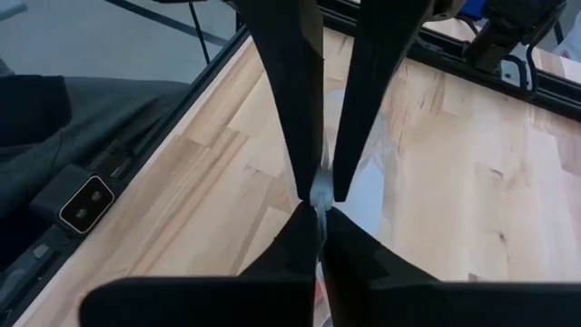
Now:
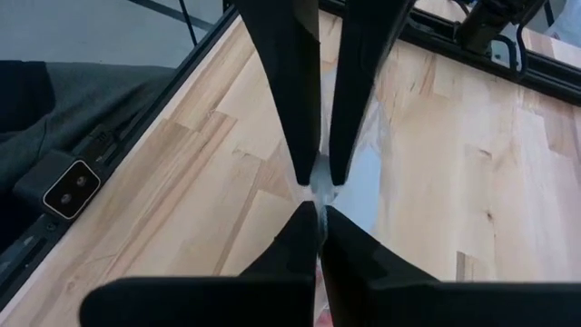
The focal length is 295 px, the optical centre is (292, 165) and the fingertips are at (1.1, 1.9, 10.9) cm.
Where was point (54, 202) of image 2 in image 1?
[69, 216]
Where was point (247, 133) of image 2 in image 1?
[258, 149]
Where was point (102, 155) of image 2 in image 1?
[116, 170]
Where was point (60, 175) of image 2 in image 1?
[76, 190]
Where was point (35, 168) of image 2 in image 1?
[52, 183]
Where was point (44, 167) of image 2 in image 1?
[61, 182]
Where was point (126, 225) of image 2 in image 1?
[138, 239]
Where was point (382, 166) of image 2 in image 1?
[385, 183]
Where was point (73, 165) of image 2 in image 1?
[89, 181]
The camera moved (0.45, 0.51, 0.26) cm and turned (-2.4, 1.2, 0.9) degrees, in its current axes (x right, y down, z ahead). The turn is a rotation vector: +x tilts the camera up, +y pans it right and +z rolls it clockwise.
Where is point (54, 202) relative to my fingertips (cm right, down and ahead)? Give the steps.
Match in image 1: (69, 216)
Lens distortion: small
With the camera's turn undone = (69, 216) rotated by (2.4, -1.2, -0.9) degrees = (61, 208)
Parallax in x = 61 − 54 = 7 px, too small to triangulate
Estimated depth ≈ 23.1 cm
Right of the camera ≈ -19.0 cm
Down from the camera ≈ 2.9 cm
From the fingertips = (right, down, depth) − fingertips = (-19.0, 2.9, 23.1) − (1.1, 1.9, 10.9) = (-20.1, 1.0, 12.2) cm
Between the fingers? no
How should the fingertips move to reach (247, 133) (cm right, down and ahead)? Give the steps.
Match in image 1: (258, 149)
Lens distortion: small
With the camera's turn undone = (258, 149) rotated by (2.4, -1.2, -0.9) degrees = (251, 137)
Parallax in x = 251 − 247 = 4 px, too small to triangulate
Estimated depth ≈ 34.3 cm
Right of the camera = (x − centre x) × depth ÷ focal length = (247 − 292) × 34.3 ÷ 295 = -5.2 cm
Down from the camera = (y − centre y) × depth ÷ focal length = (133 − 165) × 34.3 ÷ 295 = -3.7 cm
From the fingertips = (right, down, depth) − fingertips = (-5.2, -3.7, 34.3) − (1.1, 1.9, 10.9) = (-6.3, -5.6, 23.4) cm
Between the fingers? no
